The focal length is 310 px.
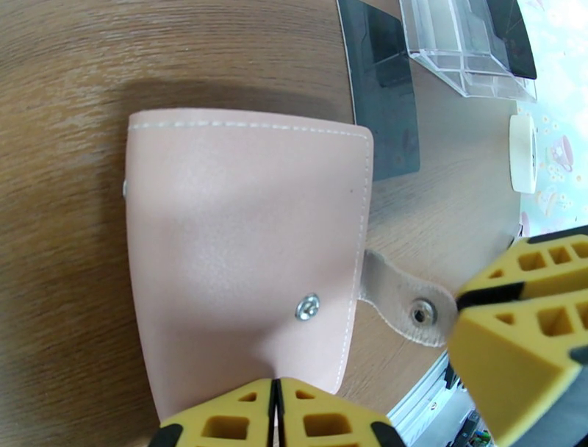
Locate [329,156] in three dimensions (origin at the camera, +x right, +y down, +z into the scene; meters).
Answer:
(0.013, -0.019, 0.077)

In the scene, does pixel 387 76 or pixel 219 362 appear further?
pixel 387 76

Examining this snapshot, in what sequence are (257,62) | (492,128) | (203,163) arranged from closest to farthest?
1. (203,163)
2. (257,62)
3. (492,128)

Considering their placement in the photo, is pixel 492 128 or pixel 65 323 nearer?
pixel 65 323

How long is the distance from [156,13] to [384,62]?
0.101 m

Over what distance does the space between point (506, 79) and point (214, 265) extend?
19.5 cm

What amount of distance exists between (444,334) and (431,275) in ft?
0.378

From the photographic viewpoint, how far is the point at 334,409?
0.064 meters

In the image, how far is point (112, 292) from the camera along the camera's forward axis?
70mm

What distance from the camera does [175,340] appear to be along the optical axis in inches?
2.46

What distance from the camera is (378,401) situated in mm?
166

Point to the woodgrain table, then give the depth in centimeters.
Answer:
[73, 58], 5.2 centimeters

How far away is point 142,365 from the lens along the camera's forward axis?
77mm

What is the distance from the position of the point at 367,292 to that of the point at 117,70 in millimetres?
99

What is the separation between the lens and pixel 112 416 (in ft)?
0.234

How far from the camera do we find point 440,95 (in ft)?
0.513

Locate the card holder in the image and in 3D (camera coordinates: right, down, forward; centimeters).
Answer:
(242, 250), at (-0.8, 0.4, 6.8)

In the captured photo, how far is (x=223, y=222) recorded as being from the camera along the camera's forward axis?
0.209 feet

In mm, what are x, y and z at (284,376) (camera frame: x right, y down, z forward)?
(2, 40, 80)
